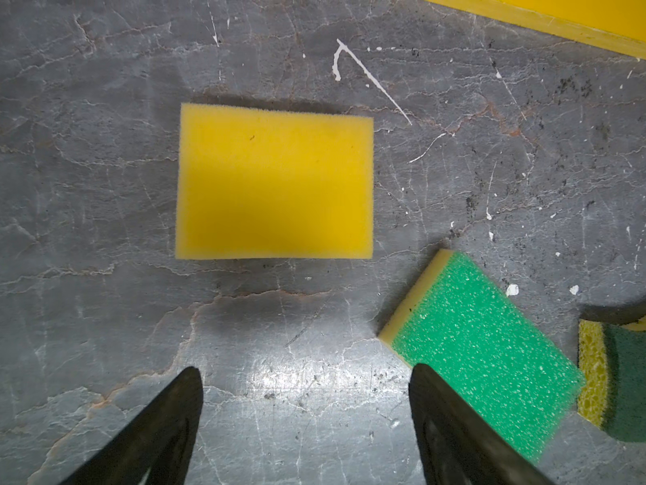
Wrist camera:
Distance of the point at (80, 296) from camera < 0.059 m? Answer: no
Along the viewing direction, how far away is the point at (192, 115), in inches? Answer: 5 in
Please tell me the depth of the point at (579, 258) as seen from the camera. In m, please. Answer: 0.21 m
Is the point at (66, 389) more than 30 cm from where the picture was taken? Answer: no
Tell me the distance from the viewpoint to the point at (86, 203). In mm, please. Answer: 140 mm
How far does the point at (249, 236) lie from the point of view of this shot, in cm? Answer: 13 cm
